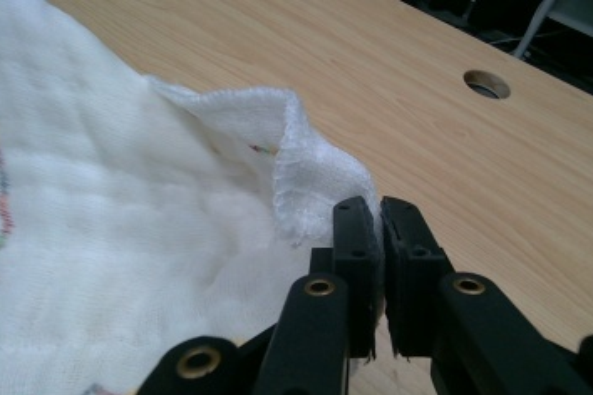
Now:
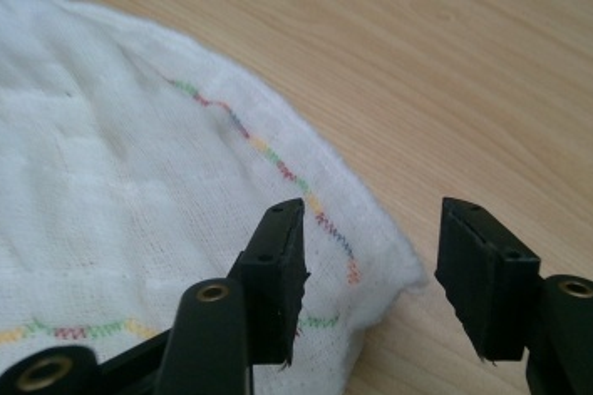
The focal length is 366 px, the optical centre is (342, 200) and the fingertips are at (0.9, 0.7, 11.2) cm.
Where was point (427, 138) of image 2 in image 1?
[453, 232]
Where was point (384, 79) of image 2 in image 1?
[417, 182]
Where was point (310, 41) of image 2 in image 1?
[358, 148]
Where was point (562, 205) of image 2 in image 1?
[562, 293]
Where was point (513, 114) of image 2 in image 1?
[519, 216]
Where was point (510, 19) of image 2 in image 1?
[512, 138]
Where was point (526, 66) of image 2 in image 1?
[527, 176]
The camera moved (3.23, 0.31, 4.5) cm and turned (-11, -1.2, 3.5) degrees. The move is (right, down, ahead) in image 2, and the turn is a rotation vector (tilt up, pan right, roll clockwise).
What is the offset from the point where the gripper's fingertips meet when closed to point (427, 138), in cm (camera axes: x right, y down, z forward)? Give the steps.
Match in image 1: (453, 232)
Lens distortion: small
Without the rotation = (453, 232) rotated by (11, 1.2, -3.5) degrees = (461, 154)
Shift in x = 461 - 427 = 34 px
Pixels from centre = 461 - 342 = 119 px
Depth = (focal length · move right - pixels from centre · move ahead) / shift = (366 · 3.23 - 119 · 4.5) / 34 = (1182.18 - 535.5) / 34 = 646.68 / 34 = 19.0 cm
Right of the camera = (x - centre x) · depth / focal length = (427 - 342) · 19.0 / 366 = 4.4 cm
Down from the camera = (y - centre y) · depth / focal length = (138 - 200) · 19.0 / 366 = -3.2 cm
Offset = (right, down, depth) - fingertips = (4.4, -3.2, 19.0) - (0.9, 0.7, 11.2) = (3.5, -3.9, 7.8) cm
Would the fingertips close on that exact spot? no
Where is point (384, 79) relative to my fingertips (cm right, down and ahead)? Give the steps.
Match in image 1: (417, 182)
Lens distortion: small
Without the rotation = (417, 182) rotated by (11, 1.2, -3.5) degrees = (424, 105)
Shift in x = 424 - 384 = 40 px
Pixels from centre = 424 - 342 = 82 px
Depth = (focal length · move right - pixels from centre · move ahead) / shift = (366 · 3.23 - 82 · 4.5) / 40 = (1182.18 - 369) / 40 = 813.18 / 40 = 20.3 cm
Right of the camera = (x - centre x) · depth / focal length = (384 - 342) · 20.3 / 366 = 2.3 cm
Down from the camera = (y - centre y) · depth / focal length = (79 - 200) · 20.3 / 366 = -6.7 cm
Offset = (right, down, depth) - fingertips = (2.3, -6.7, 20.3) - (0.9, 0.7, 11.2) = (1.4, -7.4, 9.1) cm
Would the fingertips close on that exact spot? no
